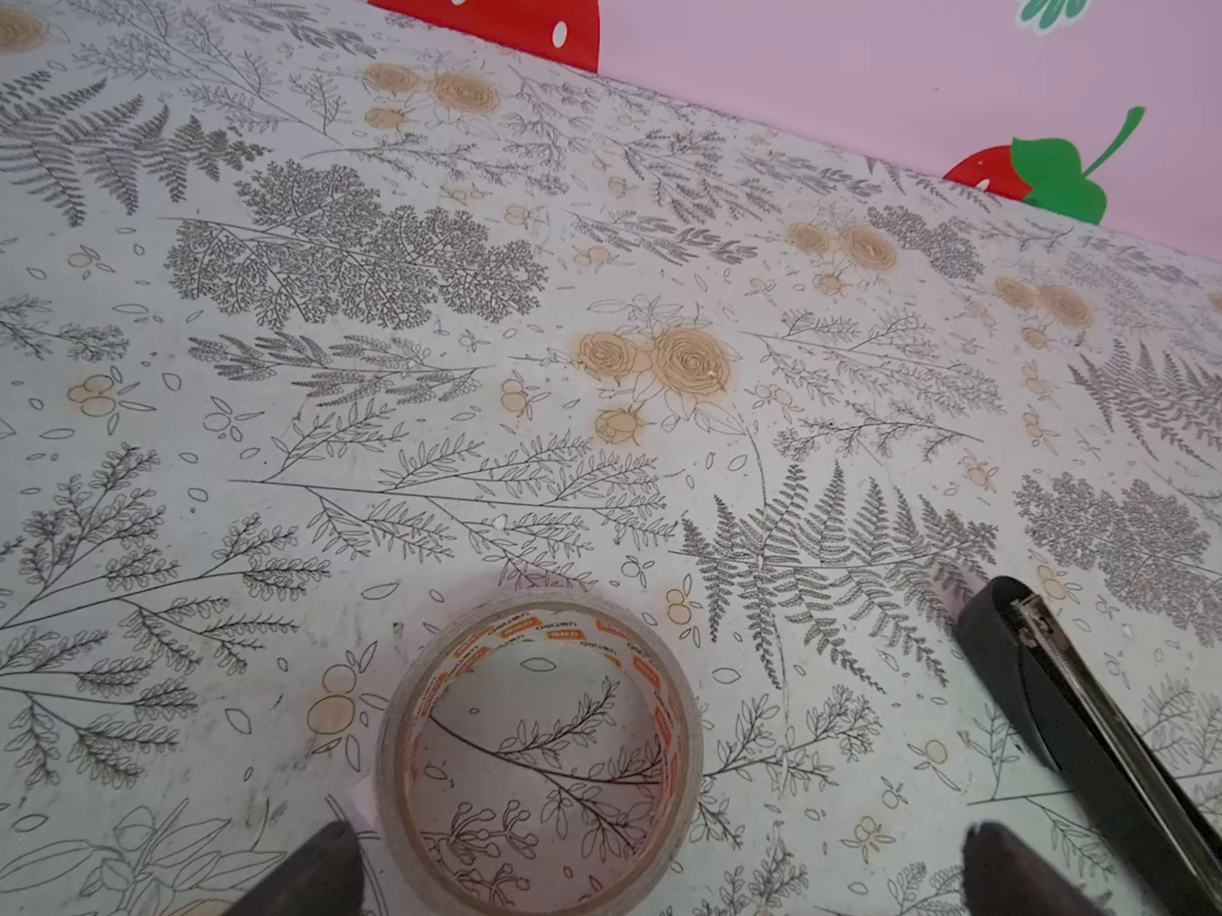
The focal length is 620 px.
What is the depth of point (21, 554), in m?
0.19
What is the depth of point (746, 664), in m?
0.23
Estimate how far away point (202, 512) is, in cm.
20.9
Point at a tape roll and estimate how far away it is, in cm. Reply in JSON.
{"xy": [537, 771], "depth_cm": 19.4}
